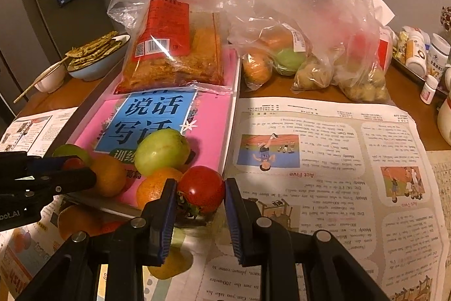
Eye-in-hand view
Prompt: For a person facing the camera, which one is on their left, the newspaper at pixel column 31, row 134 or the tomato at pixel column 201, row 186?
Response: the tomato

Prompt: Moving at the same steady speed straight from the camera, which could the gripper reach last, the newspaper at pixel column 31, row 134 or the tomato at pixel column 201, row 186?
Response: the newspaper

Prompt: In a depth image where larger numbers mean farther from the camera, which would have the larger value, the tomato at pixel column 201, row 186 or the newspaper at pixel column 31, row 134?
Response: the newspaper

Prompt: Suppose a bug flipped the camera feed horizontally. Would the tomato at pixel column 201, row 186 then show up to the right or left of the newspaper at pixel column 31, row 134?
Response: left

